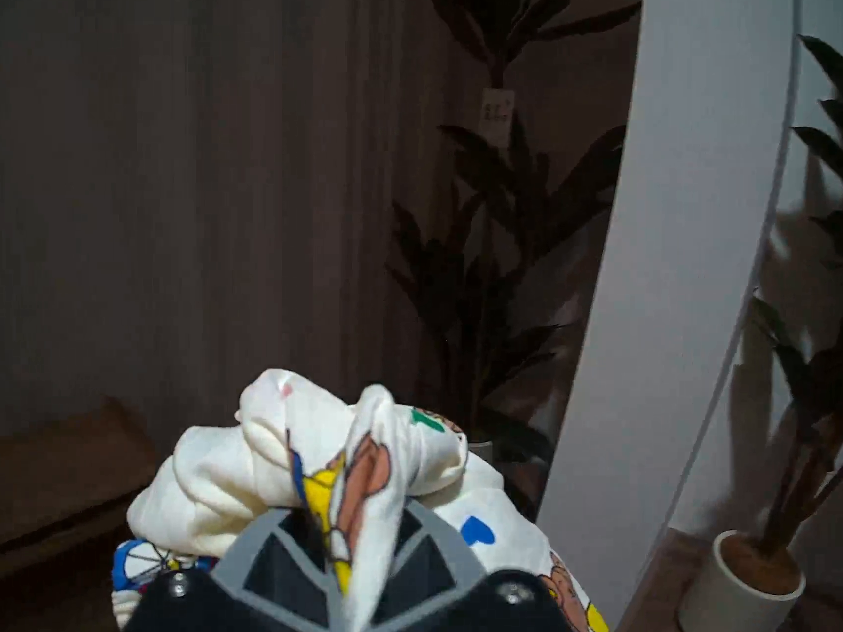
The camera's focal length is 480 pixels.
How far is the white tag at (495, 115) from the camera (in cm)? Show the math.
Physical span ≈ 12.3 cm
Edge pixels: (491, 145), (499, 89)
Span in pixels = √((499 - 491)² + (145 - 89)²) = 57 px
Depth = focal length · physical span / span in pixels = 480 · 12.3 / 57 = 103.6 cm
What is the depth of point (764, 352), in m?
1.06
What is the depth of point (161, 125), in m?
0.84
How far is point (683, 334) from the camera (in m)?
0.66
